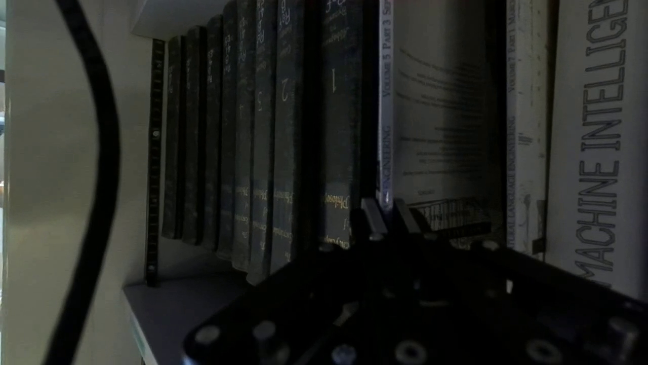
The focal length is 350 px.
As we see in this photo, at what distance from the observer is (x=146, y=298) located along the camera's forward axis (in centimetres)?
44.0

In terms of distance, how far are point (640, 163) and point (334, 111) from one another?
0.512 feet

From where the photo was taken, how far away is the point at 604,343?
88 millimetres

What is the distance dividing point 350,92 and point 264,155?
4.08 inches

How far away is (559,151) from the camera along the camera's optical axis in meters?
0.182

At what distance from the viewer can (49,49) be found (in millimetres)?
447

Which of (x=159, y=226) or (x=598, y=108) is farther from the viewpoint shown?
(x=159, y=226)

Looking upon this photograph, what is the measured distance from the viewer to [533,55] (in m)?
0.181

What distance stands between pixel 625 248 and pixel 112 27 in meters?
0.583

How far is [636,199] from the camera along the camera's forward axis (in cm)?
15.6

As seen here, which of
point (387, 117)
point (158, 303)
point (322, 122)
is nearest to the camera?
point (387, 117)

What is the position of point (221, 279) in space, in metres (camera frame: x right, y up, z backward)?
(-0.144, -0.145, -0.514)

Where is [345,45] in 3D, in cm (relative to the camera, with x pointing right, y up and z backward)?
(1.7, 8.6, -21.8)

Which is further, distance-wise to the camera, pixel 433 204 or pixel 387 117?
pixel 433 204

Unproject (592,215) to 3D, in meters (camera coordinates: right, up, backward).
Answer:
(0.133, -0.016, -0.169)

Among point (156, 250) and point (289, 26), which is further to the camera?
point (156, 250)

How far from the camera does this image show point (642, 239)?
15.4 cm

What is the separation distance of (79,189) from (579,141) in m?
0.540

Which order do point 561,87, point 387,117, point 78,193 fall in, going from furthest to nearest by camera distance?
point 78,193 > point 561,87 > point 387,117

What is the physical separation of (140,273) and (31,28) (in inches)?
13.65

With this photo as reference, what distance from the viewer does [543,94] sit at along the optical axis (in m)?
0.187

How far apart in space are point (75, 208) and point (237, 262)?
0.282 m

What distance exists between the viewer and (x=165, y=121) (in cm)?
50.5
